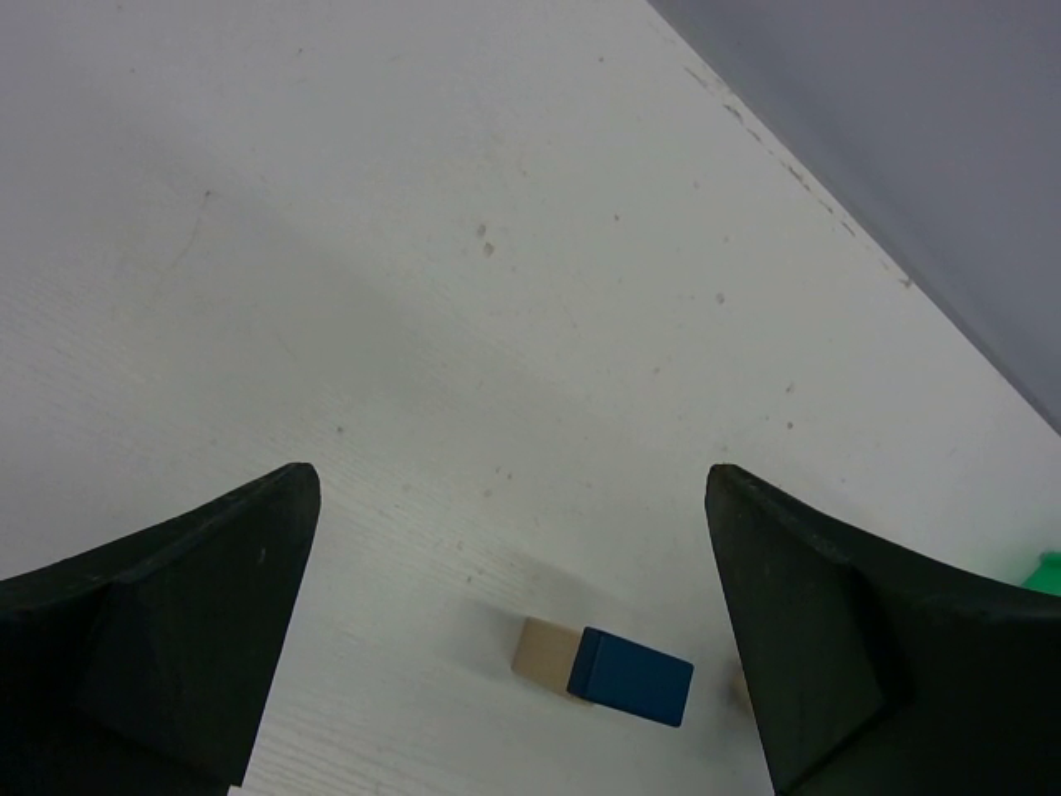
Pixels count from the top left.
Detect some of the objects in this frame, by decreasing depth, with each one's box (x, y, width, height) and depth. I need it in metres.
1. beige wooden block: [512, 617, 78, 88]; 0.329 m
2. dark blue block: [567, 627, 128, 99]; 0.301 m

